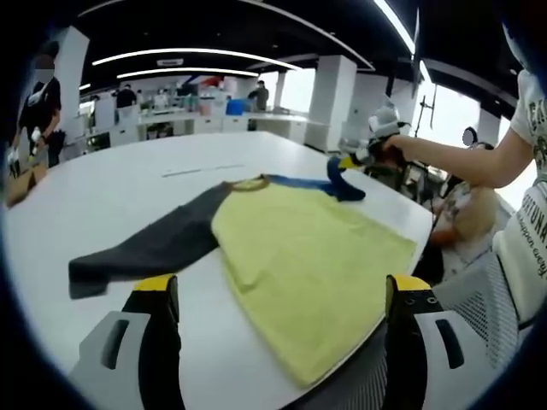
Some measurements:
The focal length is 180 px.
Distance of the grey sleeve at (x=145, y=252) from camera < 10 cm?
no
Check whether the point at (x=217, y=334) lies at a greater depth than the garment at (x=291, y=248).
no
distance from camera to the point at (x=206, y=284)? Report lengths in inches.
8
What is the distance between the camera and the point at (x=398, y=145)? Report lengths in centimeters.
32
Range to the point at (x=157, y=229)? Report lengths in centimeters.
26
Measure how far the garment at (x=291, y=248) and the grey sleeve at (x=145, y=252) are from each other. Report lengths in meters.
0.24
